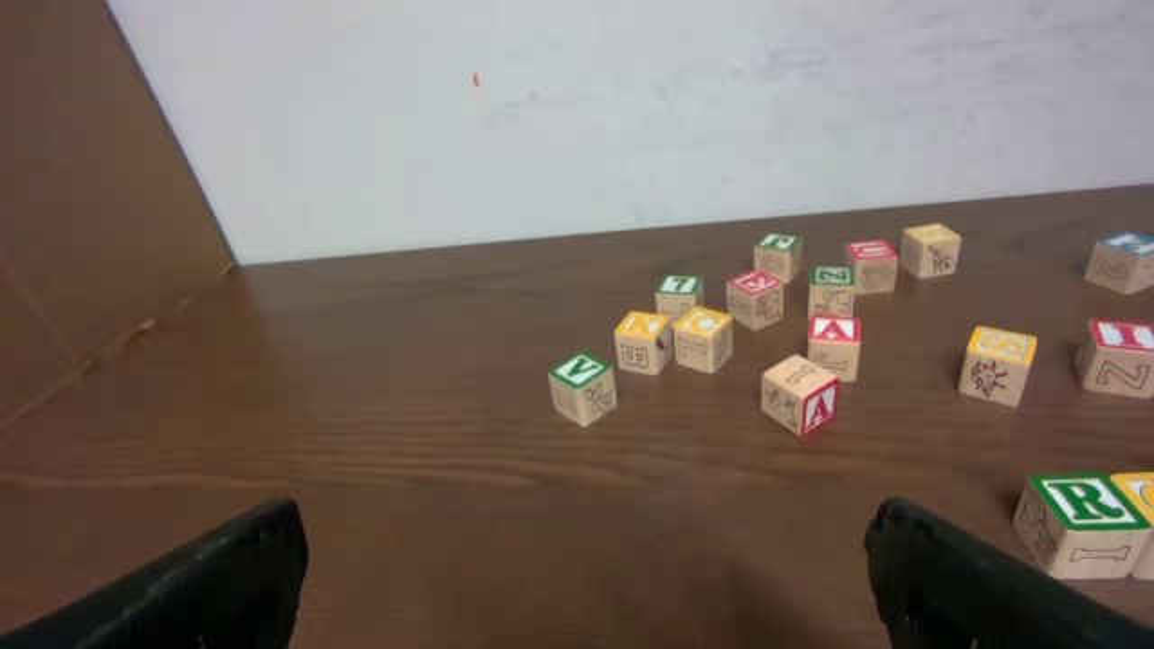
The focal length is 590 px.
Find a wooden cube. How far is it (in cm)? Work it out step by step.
Location: (1079, 523)
Endpoints: (1081, 473), (1081, 577)
Size in pixels = 577 - 473 = 104 px
True size ≈ 4.2 cm
Depth = focal length × true size / size in pixels = 590 × 4.2 / 104 = 23.8 cm
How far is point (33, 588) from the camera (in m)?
0.321
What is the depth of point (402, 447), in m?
0.374
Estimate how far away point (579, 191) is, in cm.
61.0
